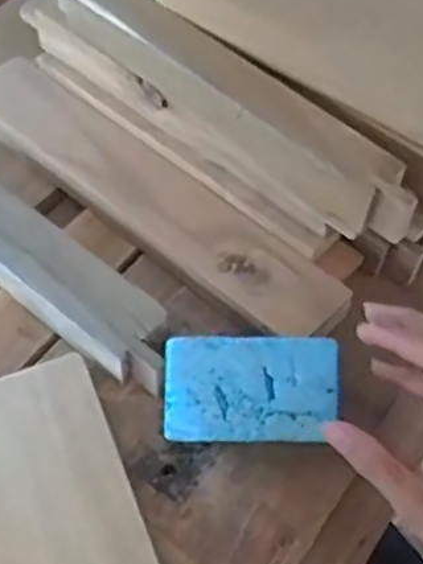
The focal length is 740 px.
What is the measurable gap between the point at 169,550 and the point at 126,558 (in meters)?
0.029

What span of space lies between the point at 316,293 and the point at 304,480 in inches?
4.80

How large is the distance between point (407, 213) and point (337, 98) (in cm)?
9.6

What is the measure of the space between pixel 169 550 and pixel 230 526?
0.037 meters

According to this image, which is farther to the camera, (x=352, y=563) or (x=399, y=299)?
(x=399, y=299)

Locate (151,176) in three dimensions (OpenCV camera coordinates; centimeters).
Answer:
(-4.3, -7.5, 53.4)

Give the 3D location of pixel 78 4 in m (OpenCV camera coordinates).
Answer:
(-0.094, -0.196, 0.537)

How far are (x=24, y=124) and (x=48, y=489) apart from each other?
0.920 ft

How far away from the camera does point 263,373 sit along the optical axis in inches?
16.94

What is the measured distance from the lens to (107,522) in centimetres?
40.2

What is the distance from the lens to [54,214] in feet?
1.867

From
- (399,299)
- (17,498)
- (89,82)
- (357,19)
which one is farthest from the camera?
(89,82)

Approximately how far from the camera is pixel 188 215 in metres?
0.518

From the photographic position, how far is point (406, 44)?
46.1cm

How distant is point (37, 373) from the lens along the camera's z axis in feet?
1.503

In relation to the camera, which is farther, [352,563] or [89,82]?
[89,82]

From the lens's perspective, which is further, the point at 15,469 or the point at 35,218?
the point at 35,218

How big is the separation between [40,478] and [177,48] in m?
0.288

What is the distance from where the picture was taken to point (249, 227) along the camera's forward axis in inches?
20.17

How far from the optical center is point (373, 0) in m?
0.472

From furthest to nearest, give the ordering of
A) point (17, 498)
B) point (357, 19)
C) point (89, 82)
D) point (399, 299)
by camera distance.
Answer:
point (89, 82) > point (399, 299) > point (357, 19) > point (17, 498)

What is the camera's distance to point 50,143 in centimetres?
55.0

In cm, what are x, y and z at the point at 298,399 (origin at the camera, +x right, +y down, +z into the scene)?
(5.0, 6.9, 42.9)
